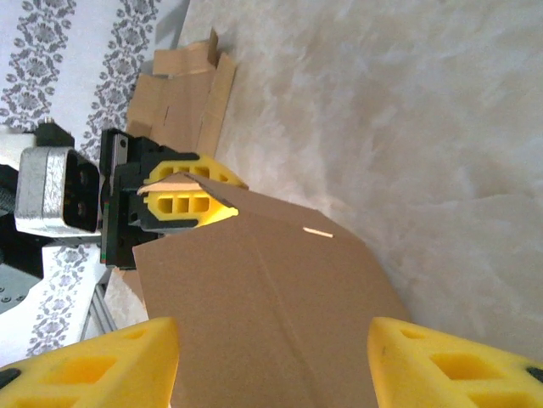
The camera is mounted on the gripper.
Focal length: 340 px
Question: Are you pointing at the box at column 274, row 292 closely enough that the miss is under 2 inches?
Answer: yes

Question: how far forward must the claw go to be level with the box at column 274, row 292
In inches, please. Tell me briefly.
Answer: 1.5 inches forward.

